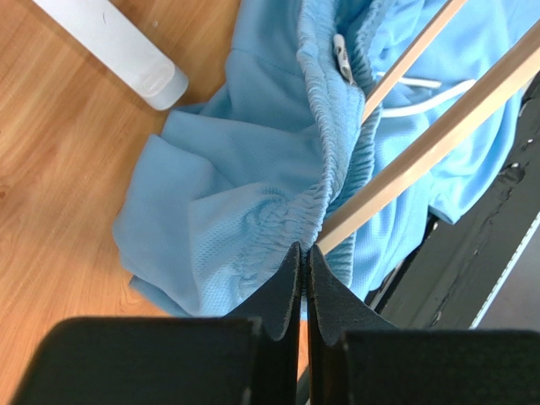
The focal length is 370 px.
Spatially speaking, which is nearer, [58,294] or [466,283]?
[58,294]

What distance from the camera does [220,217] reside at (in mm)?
173

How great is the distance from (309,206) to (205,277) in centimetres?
6.2

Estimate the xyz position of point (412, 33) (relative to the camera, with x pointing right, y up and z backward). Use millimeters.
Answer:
(94, 111, -232)

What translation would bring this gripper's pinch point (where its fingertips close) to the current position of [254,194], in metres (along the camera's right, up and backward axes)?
(-0.021, 0.024, -0.023)

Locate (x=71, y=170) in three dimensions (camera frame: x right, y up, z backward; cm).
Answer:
(-12.7, 2.1, -24.9)

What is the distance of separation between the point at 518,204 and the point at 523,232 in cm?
3.6

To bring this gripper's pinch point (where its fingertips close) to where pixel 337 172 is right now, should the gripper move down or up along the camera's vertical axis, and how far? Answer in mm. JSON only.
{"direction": "up", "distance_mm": 33}

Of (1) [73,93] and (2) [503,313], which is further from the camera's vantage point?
(2) [503,313]

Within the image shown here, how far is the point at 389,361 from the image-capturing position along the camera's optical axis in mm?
31

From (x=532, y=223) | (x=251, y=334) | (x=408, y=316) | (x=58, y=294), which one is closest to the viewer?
(x=251, y=334)

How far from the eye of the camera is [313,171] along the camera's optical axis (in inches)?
7.89

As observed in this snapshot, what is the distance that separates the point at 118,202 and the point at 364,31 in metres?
0.197

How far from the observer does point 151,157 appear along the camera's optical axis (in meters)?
0.235

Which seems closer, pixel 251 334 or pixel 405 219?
pixel 251 334

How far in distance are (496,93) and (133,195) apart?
202mm

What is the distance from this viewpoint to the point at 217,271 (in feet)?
0.559

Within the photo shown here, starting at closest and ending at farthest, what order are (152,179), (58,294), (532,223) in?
(152,179), (58,294), (532,223)

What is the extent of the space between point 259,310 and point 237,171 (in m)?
0.150

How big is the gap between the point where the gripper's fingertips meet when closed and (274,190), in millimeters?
38

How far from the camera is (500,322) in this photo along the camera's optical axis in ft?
1.292

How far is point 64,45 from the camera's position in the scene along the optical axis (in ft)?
0.770

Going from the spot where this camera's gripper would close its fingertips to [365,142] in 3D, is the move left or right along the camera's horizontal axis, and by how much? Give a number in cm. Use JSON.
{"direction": "right", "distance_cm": 4.3}

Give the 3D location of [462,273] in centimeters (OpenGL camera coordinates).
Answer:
(20.0, -7.4, -36.0)

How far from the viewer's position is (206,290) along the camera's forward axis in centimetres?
17.3

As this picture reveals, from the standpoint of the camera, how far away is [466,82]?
0.288m

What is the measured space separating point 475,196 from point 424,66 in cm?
13.2
